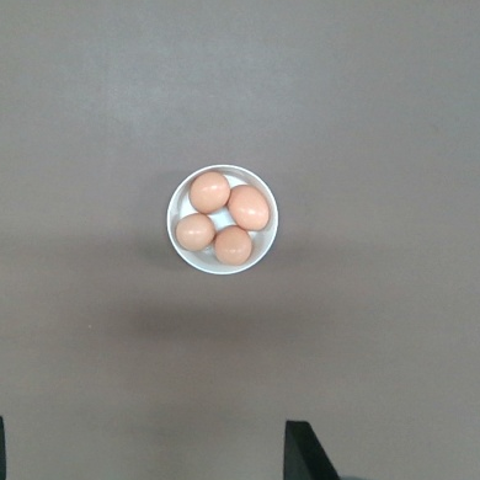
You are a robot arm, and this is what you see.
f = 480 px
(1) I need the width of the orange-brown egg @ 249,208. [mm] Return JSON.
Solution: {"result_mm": 40}
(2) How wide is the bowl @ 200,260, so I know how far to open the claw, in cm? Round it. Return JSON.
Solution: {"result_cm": 12}
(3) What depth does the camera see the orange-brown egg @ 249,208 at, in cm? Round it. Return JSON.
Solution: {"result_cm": 52}
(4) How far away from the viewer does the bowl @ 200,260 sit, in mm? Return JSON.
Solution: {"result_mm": 539}
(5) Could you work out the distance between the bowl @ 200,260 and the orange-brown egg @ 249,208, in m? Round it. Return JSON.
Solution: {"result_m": 0.08}
